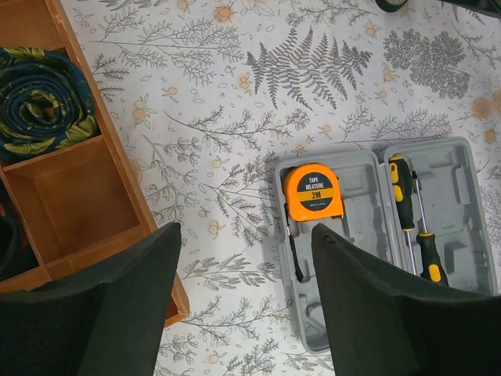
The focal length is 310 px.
If the two vertical halves of the frame changed places, would the part of the tool case at (442, 164) be found to the left of the centre line?
(A) no
(B) yes
Answer:
(B) yes
If you covered the right half of this photo with your hand, would most of the tool case at (442, 164) still be visible?
(A) yes
(B) no
Answer:
(B) no
